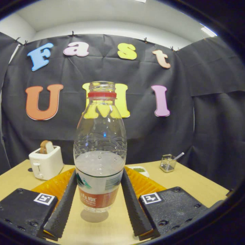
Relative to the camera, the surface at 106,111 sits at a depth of 4.0 inches.
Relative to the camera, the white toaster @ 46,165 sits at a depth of 15.7 inches.
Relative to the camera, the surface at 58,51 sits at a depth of 25.8 inches.
